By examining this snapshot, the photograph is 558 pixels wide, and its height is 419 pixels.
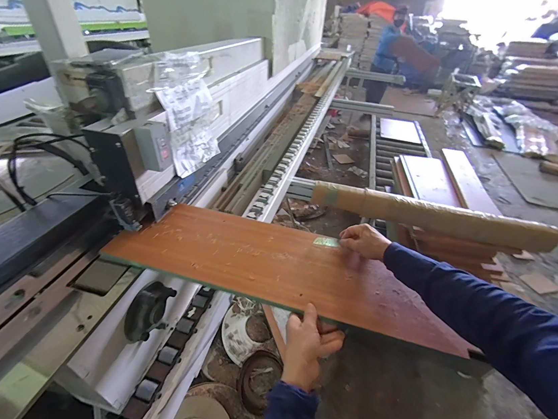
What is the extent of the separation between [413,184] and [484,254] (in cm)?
42.6

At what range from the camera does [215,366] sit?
3.568ft

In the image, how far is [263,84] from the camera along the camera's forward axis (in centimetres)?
119.9

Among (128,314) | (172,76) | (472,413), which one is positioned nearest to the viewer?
(128,314)

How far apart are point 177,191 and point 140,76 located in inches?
10.26

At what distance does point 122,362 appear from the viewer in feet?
1.785

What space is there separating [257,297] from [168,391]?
193 millimetres

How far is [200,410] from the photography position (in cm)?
91.8

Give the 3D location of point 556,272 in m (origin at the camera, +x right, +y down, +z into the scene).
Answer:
(1.791, 0.403, 1.644)

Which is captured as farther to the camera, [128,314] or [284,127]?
[284,127]

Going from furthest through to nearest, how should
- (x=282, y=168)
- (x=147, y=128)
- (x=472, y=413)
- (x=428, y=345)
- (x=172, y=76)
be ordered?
(x=472, y=413) > (x=282, y=168) > (x=172, y=76) > (x=147, y=128) > (x=428, y=345)

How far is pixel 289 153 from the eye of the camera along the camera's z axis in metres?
0.966

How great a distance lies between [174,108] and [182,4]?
3.074 feet

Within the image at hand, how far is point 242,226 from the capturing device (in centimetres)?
61.4

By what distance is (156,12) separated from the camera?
119.7 cm

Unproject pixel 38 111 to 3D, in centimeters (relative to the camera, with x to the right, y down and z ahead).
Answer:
(-199.5, -81.5, 206.6)

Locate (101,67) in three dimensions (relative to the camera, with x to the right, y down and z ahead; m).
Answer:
(-0.320, -0.256, 0.451)

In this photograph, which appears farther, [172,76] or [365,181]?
[365,181]

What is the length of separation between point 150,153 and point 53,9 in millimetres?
321

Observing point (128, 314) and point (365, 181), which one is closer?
point (128, 314)

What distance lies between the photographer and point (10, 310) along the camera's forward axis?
1.432 ft

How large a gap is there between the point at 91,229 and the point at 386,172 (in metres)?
1.937

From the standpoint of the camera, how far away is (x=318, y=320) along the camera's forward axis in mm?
448
